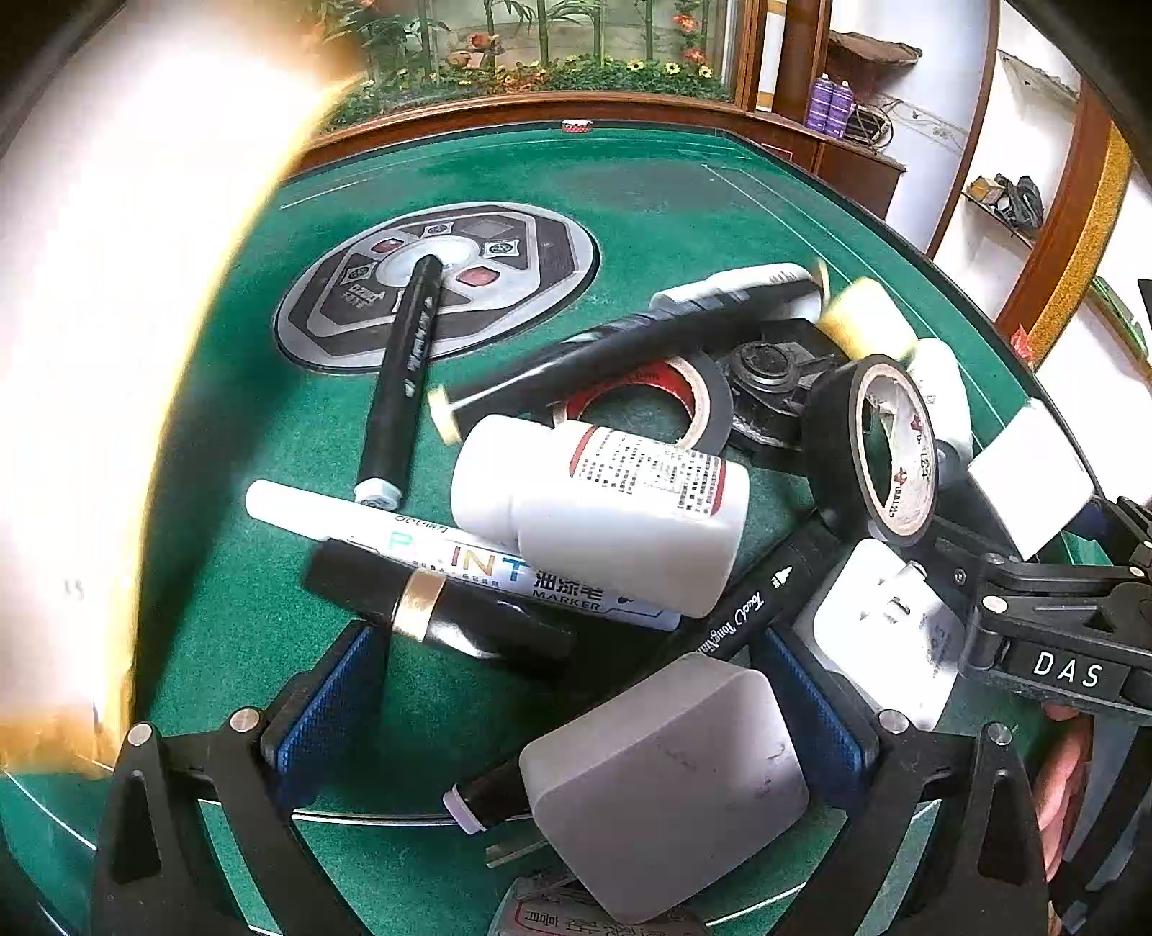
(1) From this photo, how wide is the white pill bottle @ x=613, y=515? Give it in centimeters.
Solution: roughly 3.3cm
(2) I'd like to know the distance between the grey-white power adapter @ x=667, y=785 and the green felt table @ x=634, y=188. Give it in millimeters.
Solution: roughly 375mm
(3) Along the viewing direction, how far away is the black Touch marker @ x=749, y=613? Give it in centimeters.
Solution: roughly 10.1cm
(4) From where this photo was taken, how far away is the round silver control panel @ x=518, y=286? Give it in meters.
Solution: roughly 0.200m
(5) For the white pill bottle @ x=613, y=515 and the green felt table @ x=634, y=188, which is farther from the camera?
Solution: the green felt table
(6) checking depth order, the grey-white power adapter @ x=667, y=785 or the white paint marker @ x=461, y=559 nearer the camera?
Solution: the grey-white power adapter
